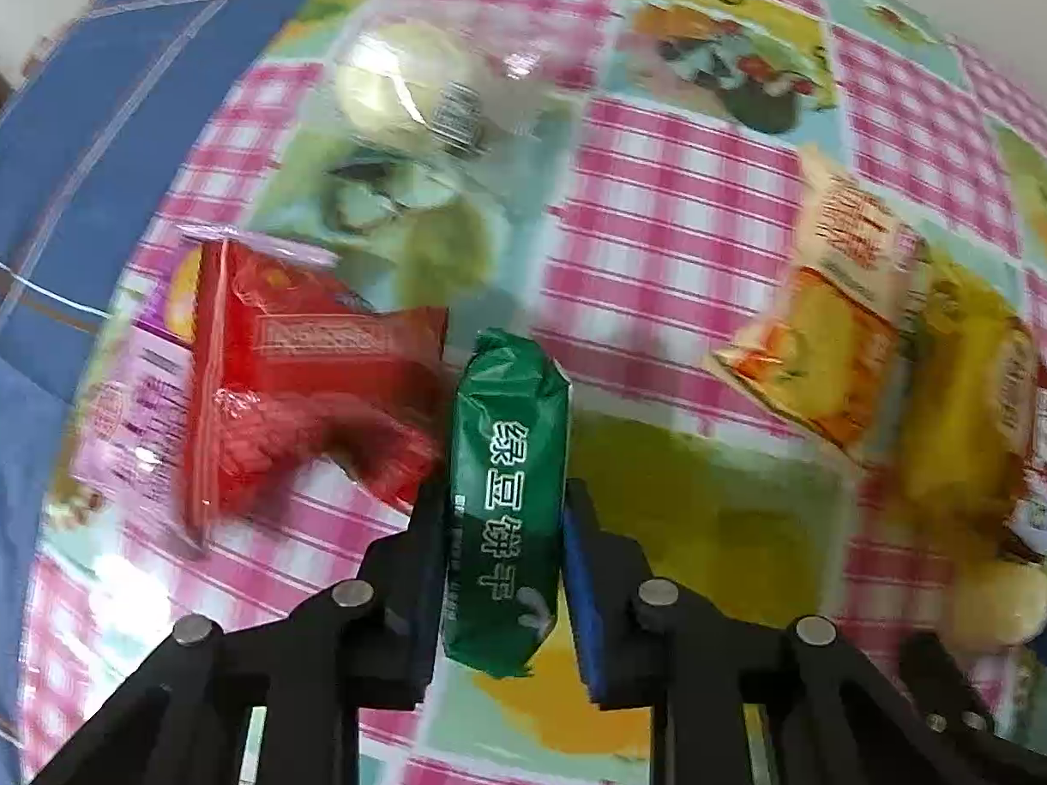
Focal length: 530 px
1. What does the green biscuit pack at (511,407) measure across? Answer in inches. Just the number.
0.9
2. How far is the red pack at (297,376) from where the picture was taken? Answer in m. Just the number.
0.116
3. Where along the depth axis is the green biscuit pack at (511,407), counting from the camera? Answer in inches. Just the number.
4.1
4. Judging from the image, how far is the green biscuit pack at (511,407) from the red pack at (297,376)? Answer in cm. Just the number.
5.1
